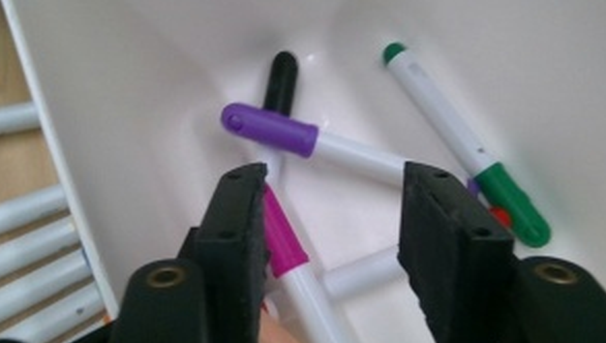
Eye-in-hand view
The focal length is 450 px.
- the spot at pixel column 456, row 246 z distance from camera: 7.4 cm.
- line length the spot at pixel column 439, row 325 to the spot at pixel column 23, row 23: 10.8 cm.
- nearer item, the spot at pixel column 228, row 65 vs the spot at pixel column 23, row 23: The spot at pixel column 23, row 23.
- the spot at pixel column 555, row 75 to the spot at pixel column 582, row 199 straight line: 6.1 cm.
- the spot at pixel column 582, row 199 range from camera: 21.2 cm.
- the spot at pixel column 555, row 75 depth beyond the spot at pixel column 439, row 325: 11.4 cm.
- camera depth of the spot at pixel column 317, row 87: 26.0 cm.
